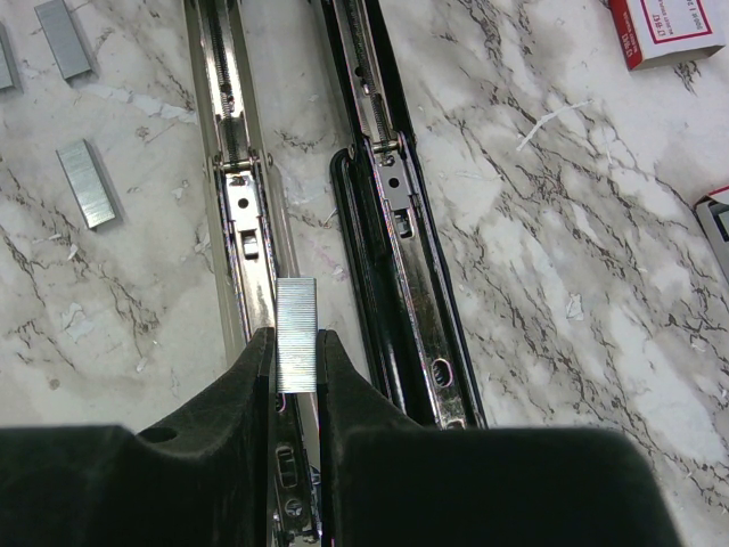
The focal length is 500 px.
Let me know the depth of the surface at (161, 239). That's 19.8 centimetres.
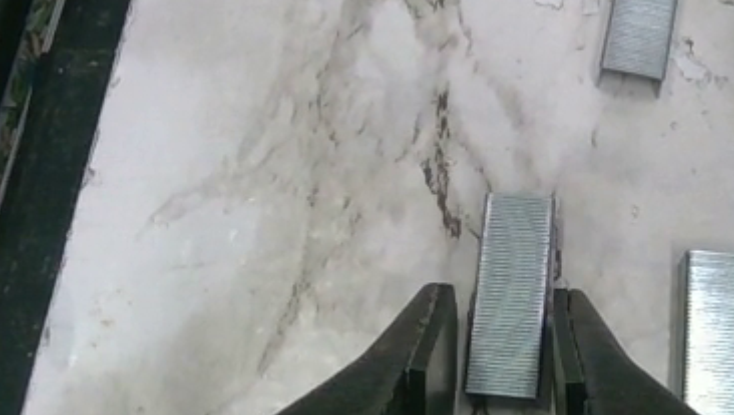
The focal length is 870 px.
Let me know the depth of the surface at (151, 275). That's 16.7 centimetres.
